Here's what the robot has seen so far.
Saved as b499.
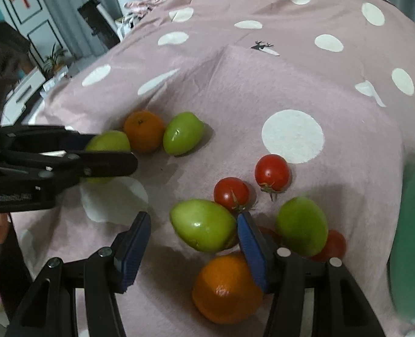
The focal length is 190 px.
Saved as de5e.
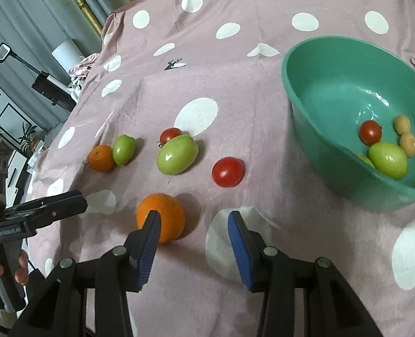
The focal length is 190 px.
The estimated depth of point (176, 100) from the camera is 293 millimetres.
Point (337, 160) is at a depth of 101 millimetres.
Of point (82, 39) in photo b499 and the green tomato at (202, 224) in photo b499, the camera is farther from point (82, 39) in photo b499.
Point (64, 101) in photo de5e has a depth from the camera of 1065 millimetres.
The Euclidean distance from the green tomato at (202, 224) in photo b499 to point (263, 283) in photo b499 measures 58 millimetres.
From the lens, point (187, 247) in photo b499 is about 140 millimetres away.
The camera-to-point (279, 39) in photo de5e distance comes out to 311 millimetres.
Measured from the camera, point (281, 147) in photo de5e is 155 millimetres away.
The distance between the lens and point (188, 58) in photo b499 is 257 millimetres.
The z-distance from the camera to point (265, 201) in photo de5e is 139 millimetres.
